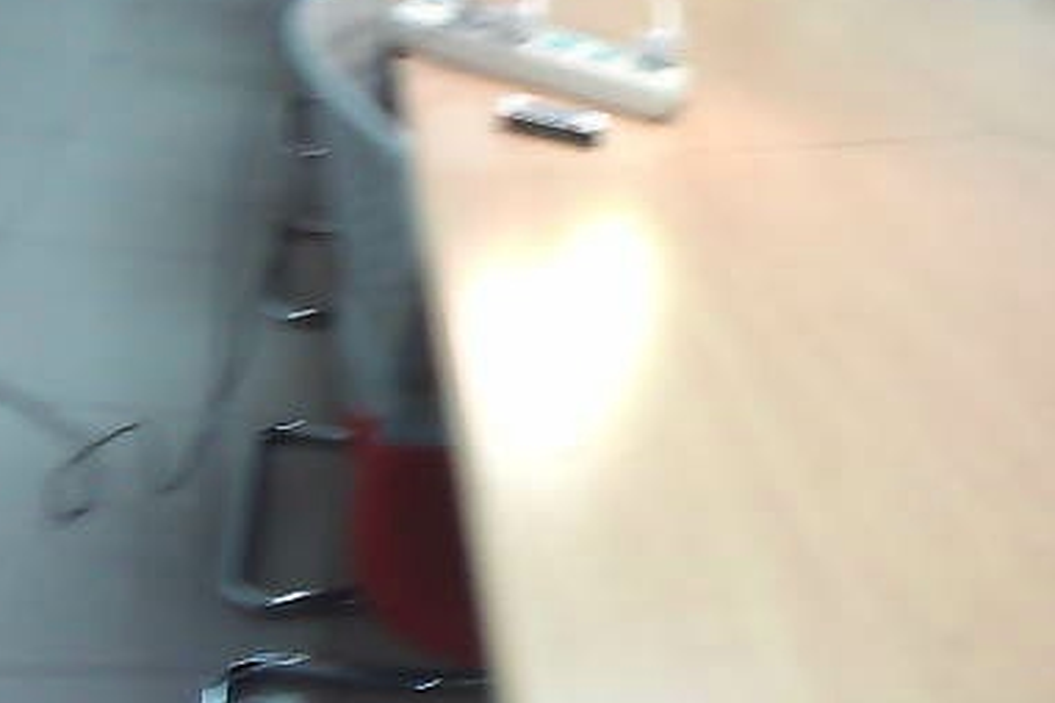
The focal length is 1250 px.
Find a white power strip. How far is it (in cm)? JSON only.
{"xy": [477, 37], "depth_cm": 116.3}
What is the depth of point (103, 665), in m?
1.51
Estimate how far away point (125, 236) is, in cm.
253.3
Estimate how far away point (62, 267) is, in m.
2.37
